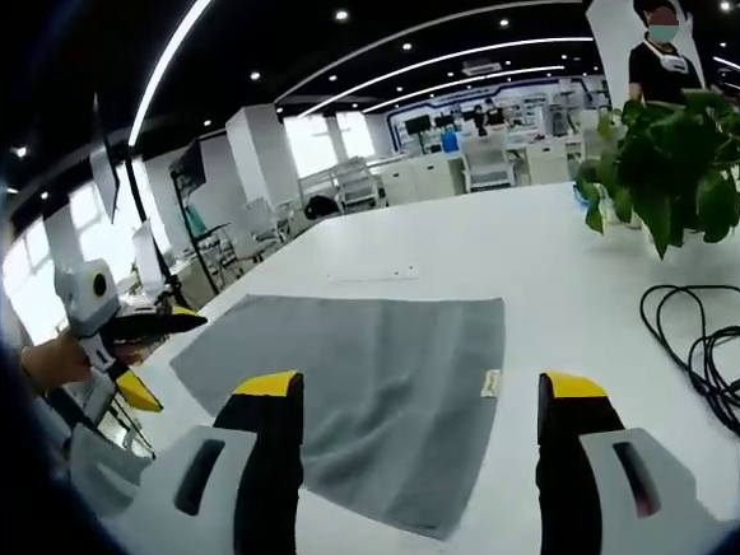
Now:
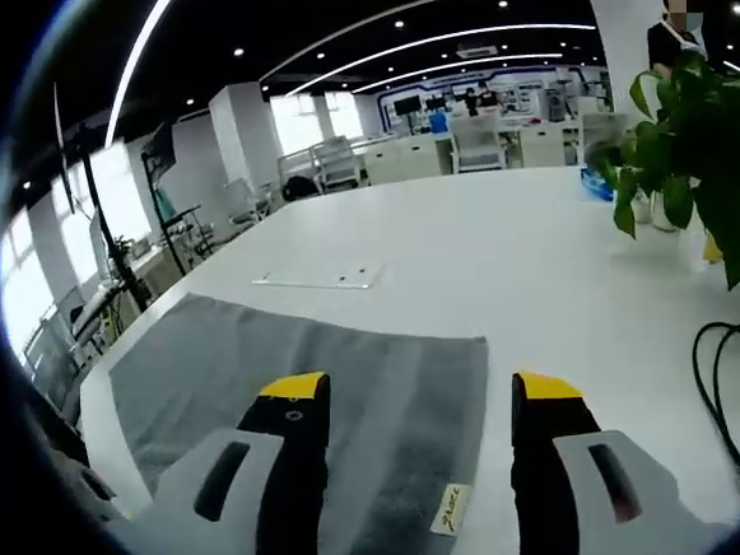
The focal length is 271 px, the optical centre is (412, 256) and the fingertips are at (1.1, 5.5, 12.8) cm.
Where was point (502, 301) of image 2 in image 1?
[511, 280]
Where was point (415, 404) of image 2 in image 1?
[459, 346]
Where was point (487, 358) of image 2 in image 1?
[503, 313]
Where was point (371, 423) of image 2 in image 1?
[430, 363]
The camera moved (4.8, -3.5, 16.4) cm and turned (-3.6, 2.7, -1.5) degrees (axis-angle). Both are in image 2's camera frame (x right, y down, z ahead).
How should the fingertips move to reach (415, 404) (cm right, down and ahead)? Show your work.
Same point in image 1: (459, 346)
Lens distortion: too large to triangulate
Depth by eye ≈ 20.1 cm
Right of the camera ≈ 0.3 cm
Down from the camera ≈ 12.3 cm
Offset = (right, down, depth) - fingertips = (0.3, 12.3, 20.1) - (1.1, 5.5, 12.8) = (-0.8, 6.8, 7.3) cm
Is that point where the fingertips would close? no
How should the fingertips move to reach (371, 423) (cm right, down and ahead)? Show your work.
Same point in image 1: (430, 363)
Lens distortion: too large to triangulate
Depth by eye ≈ 19.0 cm
Right of the camera ≈ -3.4 cm
Down from the camera ≈ 13.8 cm
Offset = (right, down, depth) - fingertips = (-3.4, 13.8, 19.0) - (1.1, 5.5, 12.8) = (-4.5, 8.3, 6.2) cm
Is that point where the fingertips would close? no
